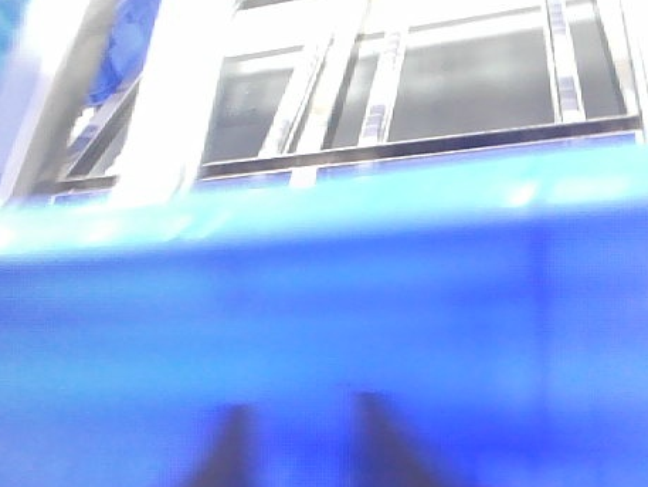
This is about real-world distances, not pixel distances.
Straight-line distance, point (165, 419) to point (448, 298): 155 mm.
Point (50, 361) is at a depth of 221 mm.
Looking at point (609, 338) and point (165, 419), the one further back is point (165, 419).
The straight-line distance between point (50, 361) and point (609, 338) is 165 mm.
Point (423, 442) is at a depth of 258 mm.
